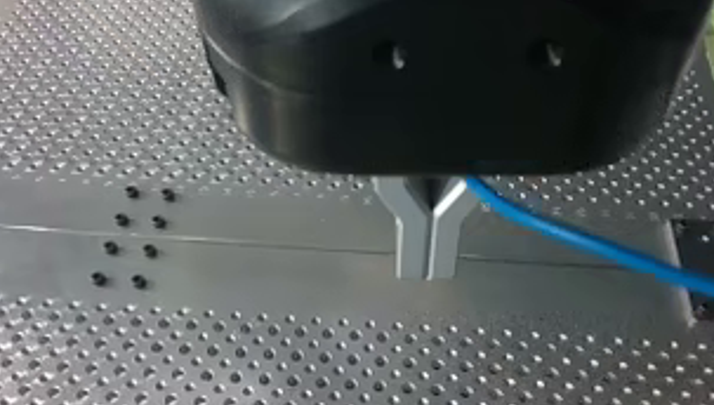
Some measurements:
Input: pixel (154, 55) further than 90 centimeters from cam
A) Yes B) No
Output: B
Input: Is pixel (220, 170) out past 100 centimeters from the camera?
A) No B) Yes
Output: A
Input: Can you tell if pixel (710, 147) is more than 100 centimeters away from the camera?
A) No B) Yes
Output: A
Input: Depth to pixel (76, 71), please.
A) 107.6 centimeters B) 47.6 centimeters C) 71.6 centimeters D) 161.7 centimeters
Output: C
